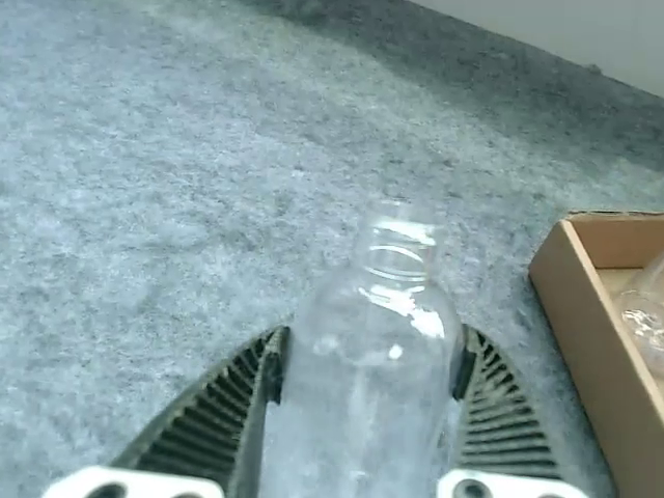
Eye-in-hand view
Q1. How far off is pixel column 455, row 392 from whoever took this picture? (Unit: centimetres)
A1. approximately 11.6 cm

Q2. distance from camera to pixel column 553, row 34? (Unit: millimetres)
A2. approximately 384 mm

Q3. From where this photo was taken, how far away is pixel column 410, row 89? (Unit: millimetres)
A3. approximately 338 mm

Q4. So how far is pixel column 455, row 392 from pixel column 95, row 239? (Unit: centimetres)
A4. approximately 18.7 cm

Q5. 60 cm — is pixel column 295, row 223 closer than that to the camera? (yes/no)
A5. yes

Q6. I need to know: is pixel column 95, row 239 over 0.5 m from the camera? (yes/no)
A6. no

